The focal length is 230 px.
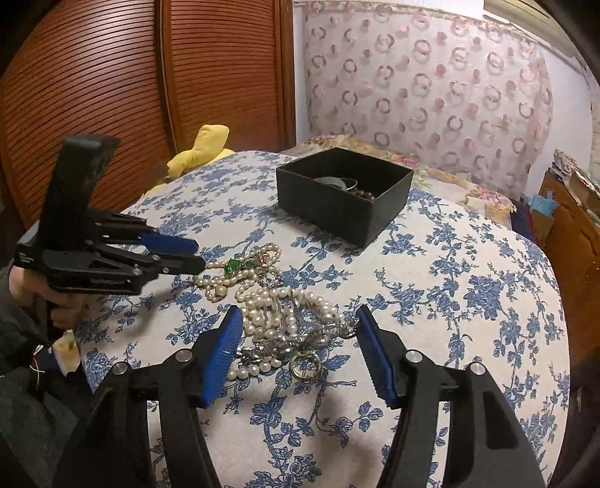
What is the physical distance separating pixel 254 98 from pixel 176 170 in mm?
720

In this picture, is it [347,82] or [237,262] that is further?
[347,82]

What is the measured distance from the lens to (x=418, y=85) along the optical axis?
133.0 cm

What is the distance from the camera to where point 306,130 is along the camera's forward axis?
2175mm

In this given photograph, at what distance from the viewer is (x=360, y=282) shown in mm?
202

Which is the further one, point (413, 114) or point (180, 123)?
point (413, 114)

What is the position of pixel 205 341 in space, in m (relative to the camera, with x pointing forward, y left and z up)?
(0.084, 0.038, -0.036)

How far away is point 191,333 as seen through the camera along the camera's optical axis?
0.165 m

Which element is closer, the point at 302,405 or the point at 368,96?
the point at 302,405

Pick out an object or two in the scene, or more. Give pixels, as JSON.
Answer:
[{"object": "ring", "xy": [306, 366]}]

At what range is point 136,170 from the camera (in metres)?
0.689

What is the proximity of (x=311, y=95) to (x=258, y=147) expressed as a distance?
1258 millimetres

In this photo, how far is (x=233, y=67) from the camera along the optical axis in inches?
31.01

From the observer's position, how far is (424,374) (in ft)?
0.204

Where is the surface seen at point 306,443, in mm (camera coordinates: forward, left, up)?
(105, -5, -116)

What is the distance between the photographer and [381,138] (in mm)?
1822

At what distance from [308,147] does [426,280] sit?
122.7 cm

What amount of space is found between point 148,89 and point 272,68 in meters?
0.721
